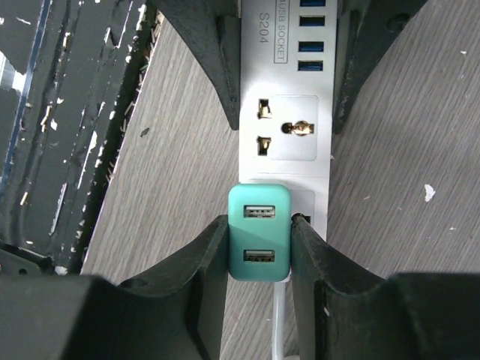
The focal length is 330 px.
Direction in the image for moving the teal USB plug to the white power strip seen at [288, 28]? Answer up or down.
up
Fingers open to 10 mm. Is the teal USB plug too wide for them? Reply YES or NO.
YES
